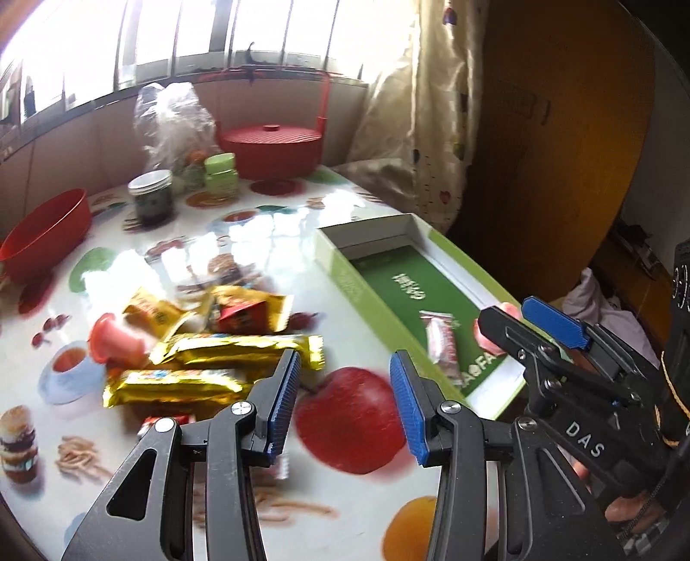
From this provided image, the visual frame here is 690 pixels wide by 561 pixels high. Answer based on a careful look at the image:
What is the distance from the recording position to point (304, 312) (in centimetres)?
23.7

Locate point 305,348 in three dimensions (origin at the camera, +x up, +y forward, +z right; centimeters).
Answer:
(-4.4, 19.3, -2.7)

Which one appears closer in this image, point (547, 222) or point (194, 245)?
point (194, 245)

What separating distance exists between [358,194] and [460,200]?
423 mm

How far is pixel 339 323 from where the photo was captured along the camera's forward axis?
0.23m

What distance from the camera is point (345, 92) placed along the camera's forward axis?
635mm

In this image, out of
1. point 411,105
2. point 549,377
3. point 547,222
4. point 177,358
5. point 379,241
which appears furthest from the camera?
point 547,222

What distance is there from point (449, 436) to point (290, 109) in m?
0.74

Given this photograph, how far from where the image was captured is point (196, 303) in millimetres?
222

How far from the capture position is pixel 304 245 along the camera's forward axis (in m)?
0.31

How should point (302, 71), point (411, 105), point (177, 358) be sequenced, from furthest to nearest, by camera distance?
point (411, 105) > point (302, 71) > point (177, 358)

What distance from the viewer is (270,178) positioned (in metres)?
0.45

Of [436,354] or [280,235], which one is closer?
[436,354]

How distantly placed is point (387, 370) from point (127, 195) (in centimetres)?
53.7

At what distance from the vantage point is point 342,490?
0.441 feet

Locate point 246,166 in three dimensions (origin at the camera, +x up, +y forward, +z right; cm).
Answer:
(22.4, 42.2, -17.5)

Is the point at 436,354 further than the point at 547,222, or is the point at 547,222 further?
the point at 547,222

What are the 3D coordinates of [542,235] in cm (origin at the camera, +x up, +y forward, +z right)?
(19.1, 72.8, 70.9)

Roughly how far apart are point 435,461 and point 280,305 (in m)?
0.18

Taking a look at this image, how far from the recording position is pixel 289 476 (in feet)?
0.45

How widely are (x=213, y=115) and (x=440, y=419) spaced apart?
0.67 meters

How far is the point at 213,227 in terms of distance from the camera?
0.31 m
